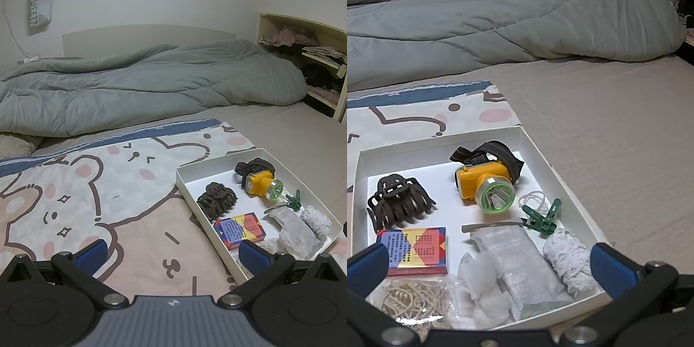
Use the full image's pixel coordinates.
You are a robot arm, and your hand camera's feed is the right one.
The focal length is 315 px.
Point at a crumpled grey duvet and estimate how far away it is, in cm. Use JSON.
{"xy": [422, 24], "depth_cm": 76.4}
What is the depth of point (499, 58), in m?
0.840
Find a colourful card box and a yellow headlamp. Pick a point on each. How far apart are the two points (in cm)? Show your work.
Colourful card box: pixel (418, 249), depth ≈ 34.8 cm
Yellow headlamp: pixel (486, 186), depth ≈ 37.4 cm
Offset in the image plane ≈ 10.6 cm
Depth offset = 37.4 - 34.8 = 2.6 cm
Straight-line distance = sqrt(offset in the image plane^2 + depth offset^2) = sqrt(10.6^2 + 2.6^2) = 10.9 cm
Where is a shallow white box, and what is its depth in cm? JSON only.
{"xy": [358, 196], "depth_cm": 39.6}
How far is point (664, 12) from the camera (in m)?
0.912
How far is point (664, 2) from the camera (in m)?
0.912
